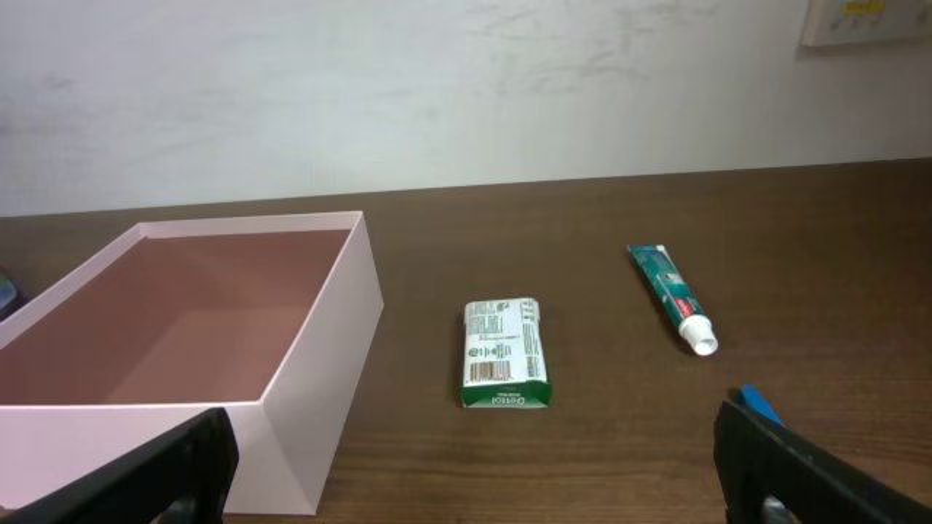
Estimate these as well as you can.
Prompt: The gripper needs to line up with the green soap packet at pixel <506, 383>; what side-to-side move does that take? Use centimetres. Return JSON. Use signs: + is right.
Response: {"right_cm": 2.6}

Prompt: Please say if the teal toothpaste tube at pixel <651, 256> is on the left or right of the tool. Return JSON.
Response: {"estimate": "right"}

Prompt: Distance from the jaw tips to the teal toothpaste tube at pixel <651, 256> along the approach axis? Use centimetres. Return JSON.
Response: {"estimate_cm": 30.7}

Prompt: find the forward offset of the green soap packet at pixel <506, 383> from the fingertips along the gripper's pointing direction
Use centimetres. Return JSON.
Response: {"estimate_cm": 16.1}

